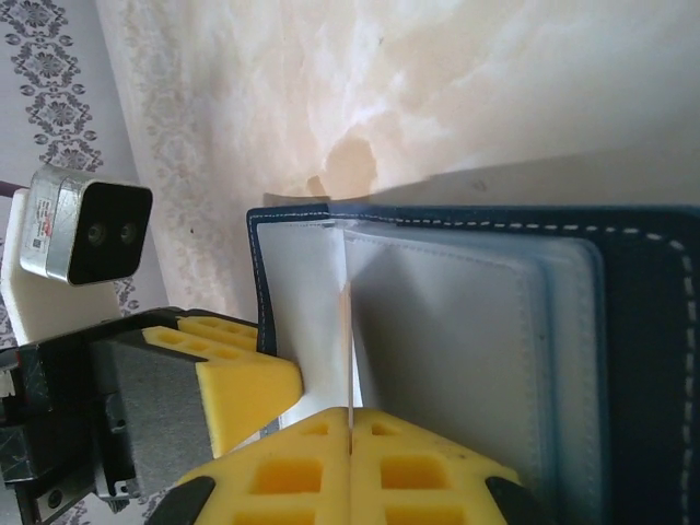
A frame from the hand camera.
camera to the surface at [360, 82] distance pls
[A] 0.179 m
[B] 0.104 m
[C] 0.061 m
[B]
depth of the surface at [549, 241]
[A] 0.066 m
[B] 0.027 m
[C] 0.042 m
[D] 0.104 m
[A]
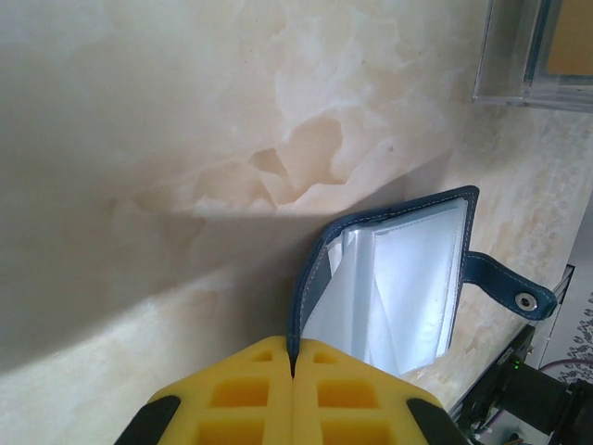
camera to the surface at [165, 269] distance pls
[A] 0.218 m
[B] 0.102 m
[B]
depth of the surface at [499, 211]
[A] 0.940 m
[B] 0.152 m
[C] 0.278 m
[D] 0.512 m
[C]
